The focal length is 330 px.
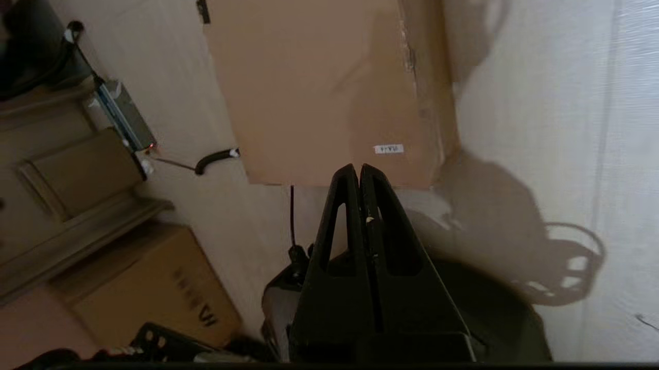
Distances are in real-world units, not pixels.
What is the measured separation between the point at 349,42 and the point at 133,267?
103.9cm

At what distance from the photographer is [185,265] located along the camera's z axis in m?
1.194

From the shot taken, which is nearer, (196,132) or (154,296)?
(196,132)

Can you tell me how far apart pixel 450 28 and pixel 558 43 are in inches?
5.19

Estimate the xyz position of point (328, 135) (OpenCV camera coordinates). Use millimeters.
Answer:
(-3, -72, 478)

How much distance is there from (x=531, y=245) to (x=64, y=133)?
1.345 meters

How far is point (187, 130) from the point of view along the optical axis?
88.3cm

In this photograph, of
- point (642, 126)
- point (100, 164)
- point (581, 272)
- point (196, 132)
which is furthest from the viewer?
point (100, 164)

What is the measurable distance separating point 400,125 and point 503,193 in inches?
8.96

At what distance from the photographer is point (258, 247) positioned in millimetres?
980

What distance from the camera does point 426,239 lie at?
638mm

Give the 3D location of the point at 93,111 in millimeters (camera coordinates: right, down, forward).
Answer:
(-793, -252, 1104)

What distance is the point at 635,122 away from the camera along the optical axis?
395mm

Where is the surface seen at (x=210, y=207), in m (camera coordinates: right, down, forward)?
(-0.369, 0.066, 1.020)

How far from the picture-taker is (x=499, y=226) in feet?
1.788

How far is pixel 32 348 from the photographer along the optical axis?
3.143 ft

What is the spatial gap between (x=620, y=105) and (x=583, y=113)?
0.035 meters

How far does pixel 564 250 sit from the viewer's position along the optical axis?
0.507 m

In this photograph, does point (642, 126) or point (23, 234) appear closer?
point (642, 126)

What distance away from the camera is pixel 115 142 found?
1.136 metres

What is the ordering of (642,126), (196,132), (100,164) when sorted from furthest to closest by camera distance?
(100,164)
(196,132)
(642,126)

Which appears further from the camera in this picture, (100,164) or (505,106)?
(100,164)

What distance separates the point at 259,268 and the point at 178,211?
367mm
